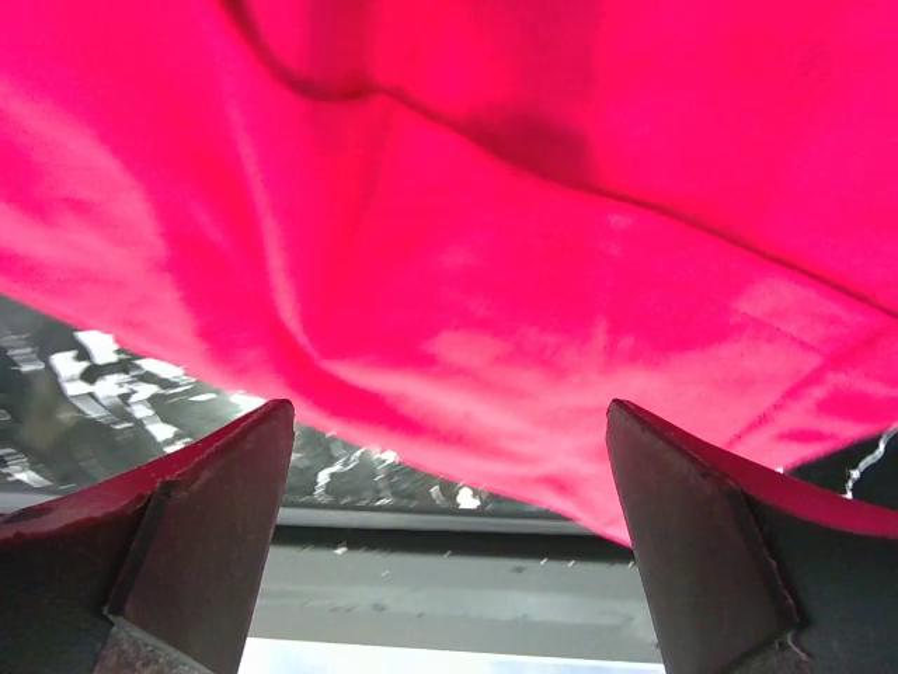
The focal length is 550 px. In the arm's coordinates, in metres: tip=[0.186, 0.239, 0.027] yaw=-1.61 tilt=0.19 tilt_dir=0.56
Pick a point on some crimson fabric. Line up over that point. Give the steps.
Crimson fabric: pixel (453, 225)
Going straight down, the gripper lands at: (456, 358)
Offset right in the image ≈ 0.000 m
Offset up in the image ≈ 0.046 m
Image right, in the arm's axes = (cos(yaw), sin(yaw)) = (cos(-1.61), sin(-1.61)) = (-0.039, -0.999)
Image up, in the arm's axes = (-sin(yaw), cos(yaw)) = (0.999, -0.039)
Move = offset right × image right + offset up × image up = 0.000 × (-0.039, -0.999) + 0.046 × (0.999, -0.039) = (0.046, -0.002) m
Target = tip + move = (0.186, 0.239) + (0.046, -0.002) = (0.232, 0.237) m
Length of the move = √(0.046² + (-0.002)²) = 0.046 m
Lined up before the move (within 0.02 m)? 0.046 ≥ 0.02, so no
